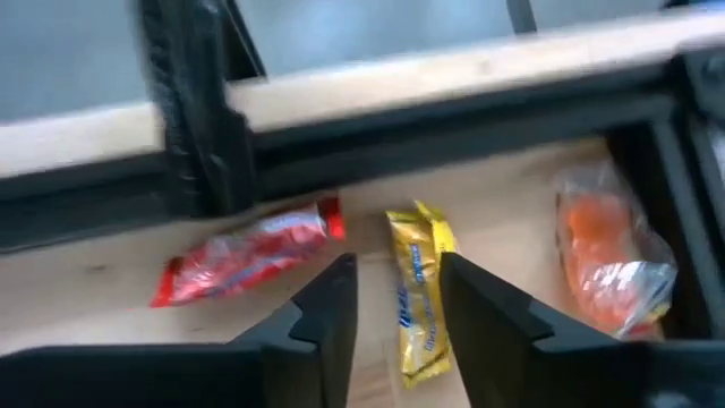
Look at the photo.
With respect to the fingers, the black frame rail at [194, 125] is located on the left.
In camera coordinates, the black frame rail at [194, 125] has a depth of 95 millimetres.
